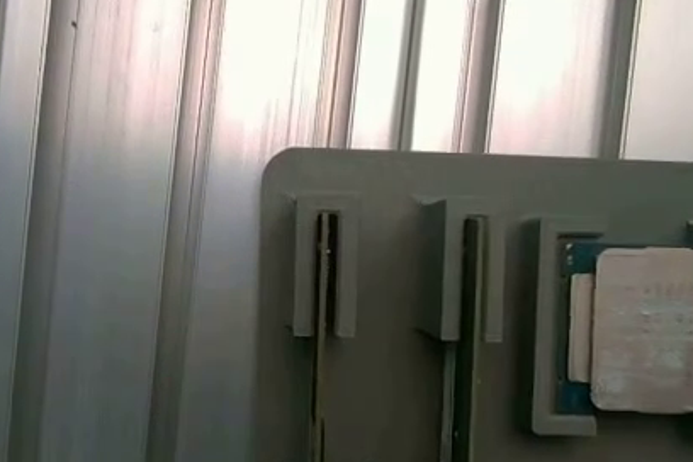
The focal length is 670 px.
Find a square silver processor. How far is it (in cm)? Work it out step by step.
Location: (670, 311)
Edges: (666, 414), (674, 249)
Size in pixels = √((674 - 666)² + (414 - 249)²) = 165 px
Actual size ≈ 4.3 cm
Distance = focal length · actual size / size in pixels = 670 · 4.3 / 165 = 17.5 cm
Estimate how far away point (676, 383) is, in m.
0.174
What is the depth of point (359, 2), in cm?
19.4
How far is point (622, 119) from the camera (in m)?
0.194
